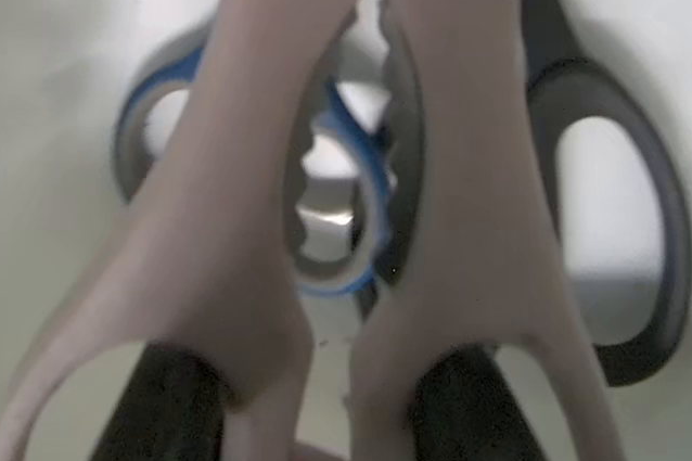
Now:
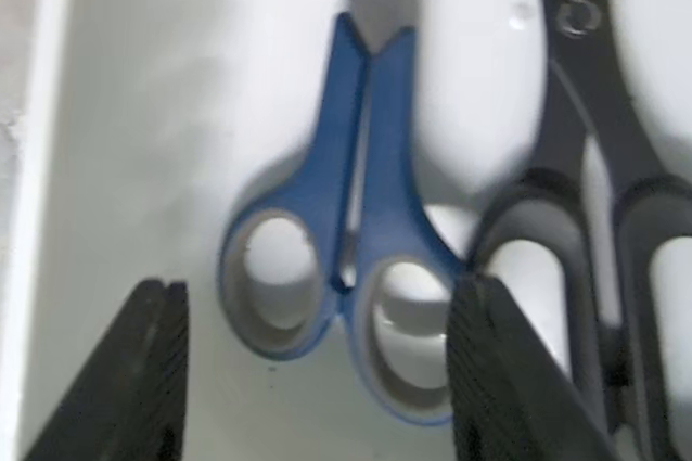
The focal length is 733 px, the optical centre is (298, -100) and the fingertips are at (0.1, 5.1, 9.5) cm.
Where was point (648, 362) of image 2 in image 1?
[550, 231]
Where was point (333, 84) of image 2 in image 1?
out of view
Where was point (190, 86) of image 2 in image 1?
out of view
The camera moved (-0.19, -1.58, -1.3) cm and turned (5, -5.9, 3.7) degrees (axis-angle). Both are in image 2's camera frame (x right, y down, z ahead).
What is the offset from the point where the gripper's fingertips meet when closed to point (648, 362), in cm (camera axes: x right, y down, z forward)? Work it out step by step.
In image 1: (550, 231)
Lens distortion: small, but non-square pixels can throw off triangulation
Depth: about 15.2 cm
Right of the camera: about 7.2 cm
Down from the camera: about 9.0 cm
From the fingertips = (right, down, depth) - fingertips = (7.2, 9.0, 15.2) - (0.1, 5.1, 9.5) = (7.1, 3.9, 5.7) cm
Would closing now pinch that exact spot? no
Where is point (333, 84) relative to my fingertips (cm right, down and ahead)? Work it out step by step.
In image 1: out of view, so can't triangulate
Depth: about 17.0 cm
Right of the camera: about 0.8 cm
Down from the camera: about 4.0 cm
From the fingertips = (right, down, depth) - fingertips = (0.8, 4.0, 17.0) - (0.1, 5.1, 9.5) = (0.7, -1.1, 7.5) cm
Would closing now pinch that exact spot? no
